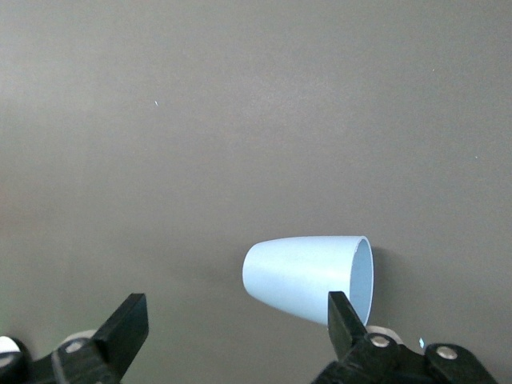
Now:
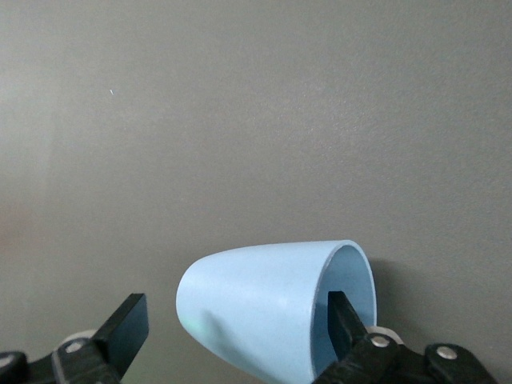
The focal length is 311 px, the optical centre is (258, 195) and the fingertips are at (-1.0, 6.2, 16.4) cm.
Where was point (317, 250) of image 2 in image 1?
[343, 244]
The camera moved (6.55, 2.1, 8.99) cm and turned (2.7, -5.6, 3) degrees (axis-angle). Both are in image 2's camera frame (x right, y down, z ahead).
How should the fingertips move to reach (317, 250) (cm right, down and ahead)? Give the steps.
In image 1: (343, 244)
Lens distortion: small
With the camera's turn undone = (343, 244) rotated by (-2.7, 5.6, -3) degrees = (381, 255)
Parallax in x = 381 - 317 = 64 px
Pixels from centre = 381 - 258 = 123 px
Depth = (focal length * move right - pixels from centre * move ahead) / parallax = (311 * 6.55 - 123 * 8.99) / 64 = (2037.05 - 1105.77) / 64 = 931.28 / 64 = 14.6 cm
Right of the camera = (x - centre x) * depth / focal length = (317 - 258) * 14.6 / 311 = 2.8 cm
Down from the camera = (y - centre y) * depth / focal length = (250 - 195) * 14.6 / 311 = 2.6 cm
From the fingertips = (right, down, depth) - fingertips = (2.8, 2.6, 14.6) - (-1.0, 6.2, 16.4) = (3.8, -3.6, -1.8) cm
Is that point where the fingertips would close? no
